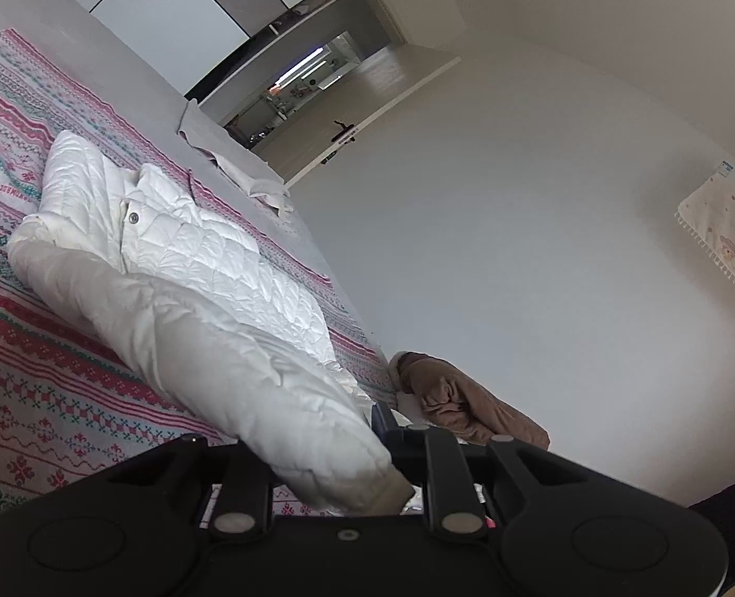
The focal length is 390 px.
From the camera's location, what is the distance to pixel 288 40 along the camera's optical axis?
322.9 centimetres

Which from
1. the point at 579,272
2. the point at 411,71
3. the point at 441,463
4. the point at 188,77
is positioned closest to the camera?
the point at 441,463

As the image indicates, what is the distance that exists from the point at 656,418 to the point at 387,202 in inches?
67.87

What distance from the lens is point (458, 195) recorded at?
1.934m

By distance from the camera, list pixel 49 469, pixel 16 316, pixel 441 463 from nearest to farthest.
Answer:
pixel 441 463 → pixel 49 469 → pixel 16 316

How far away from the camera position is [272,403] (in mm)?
94

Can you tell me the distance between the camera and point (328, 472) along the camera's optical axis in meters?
0.091

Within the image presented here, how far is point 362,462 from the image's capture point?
94 millimetres

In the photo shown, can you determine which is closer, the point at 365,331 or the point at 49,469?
the point at 49,469

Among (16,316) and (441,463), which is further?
(16,316)

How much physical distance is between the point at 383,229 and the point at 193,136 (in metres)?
1.238

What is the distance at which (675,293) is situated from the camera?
1.302 m

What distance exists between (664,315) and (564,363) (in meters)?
0.520

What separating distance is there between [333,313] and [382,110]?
1.873 m

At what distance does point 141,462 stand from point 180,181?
28.68 inches

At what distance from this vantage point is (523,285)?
1633mm

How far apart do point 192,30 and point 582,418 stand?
2708mm

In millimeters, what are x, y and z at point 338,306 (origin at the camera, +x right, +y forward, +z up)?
(-84, 1099, -23)

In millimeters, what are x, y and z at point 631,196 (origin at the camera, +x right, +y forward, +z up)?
(1287, 1524, 513)

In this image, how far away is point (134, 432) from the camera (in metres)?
0.213

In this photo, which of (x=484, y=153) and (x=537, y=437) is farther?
(x=484, y=153)

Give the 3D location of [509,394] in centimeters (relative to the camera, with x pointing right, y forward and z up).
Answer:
(59.9, 151.2, -39.2)

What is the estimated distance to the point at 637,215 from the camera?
148.2 cm
